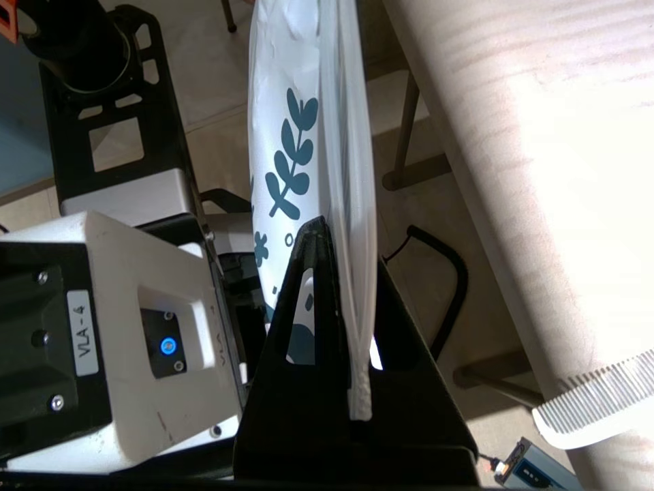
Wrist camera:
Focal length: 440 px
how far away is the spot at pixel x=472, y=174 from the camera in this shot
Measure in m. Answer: 0.289 m.
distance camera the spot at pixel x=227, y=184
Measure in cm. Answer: 112.2 cm.
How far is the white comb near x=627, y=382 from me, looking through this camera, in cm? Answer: 22.9 cm.
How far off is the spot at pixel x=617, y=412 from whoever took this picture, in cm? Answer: 22.4 cm.
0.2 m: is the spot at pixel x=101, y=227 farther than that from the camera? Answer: Yes.
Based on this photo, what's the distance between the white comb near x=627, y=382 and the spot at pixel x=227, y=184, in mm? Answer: 1008 mm.
